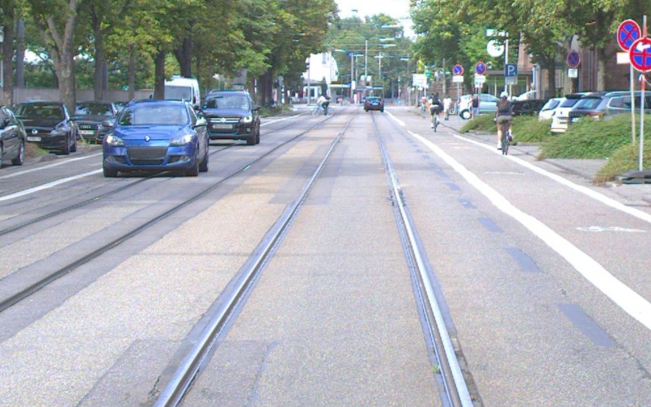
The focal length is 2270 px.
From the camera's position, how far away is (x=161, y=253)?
21669 mm

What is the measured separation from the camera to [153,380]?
12.1m

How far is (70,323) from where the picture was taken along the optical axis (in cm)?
1518

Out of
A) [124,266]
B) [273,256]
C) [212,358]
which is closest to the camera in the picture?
[212,358]

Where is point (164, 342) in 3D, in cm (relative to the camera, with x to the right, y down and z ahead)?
(-97, 84, 1383)

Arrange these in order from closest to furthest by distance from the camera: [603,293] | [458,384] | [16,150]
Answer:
[458,384] < [603,293] < [16,150]

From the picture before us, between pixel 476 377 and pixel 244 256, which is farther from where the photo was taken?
pixel 244 256

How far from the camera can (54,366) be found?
12661mm

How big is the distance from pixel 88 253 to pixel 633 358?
954cm

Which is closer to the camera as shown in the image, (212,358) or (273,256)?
(212,358)

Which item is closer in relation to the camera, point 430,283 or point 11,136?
point 430,283

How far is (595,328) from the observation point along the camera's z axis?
15076 mm

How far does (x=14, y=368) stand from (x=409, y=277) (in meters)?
6.77

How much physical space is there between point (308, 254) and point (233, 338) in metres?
7.46

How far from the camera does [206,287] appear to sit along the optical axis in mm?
17751

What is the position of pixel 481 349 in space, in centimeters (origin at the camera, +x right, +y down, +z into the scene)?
(94, 88, 1376)

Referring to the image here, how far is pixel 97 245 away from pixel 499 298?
665 centimetres

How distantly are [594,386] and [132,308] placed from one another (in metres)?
5.00

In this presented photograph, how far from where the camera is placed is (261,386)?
11.9 metres

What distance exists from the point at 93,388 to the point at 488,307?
5311mm

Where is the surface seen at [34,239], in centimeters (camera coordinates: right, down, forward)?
(-307, 37, 2402)

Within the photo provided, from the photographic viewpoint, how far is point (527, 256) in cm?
2170

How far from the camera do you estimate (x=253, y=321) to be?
1528 centimetres
